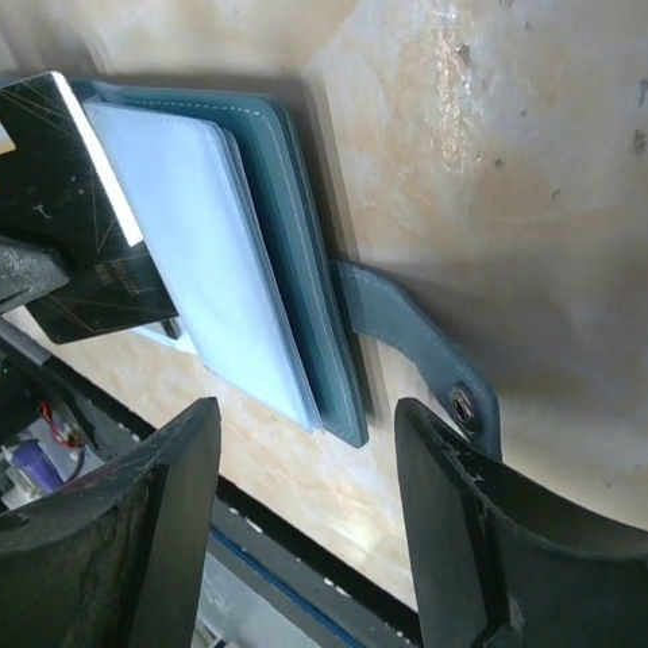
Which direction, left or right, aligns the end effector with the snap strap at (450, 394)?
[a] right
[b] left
[a]
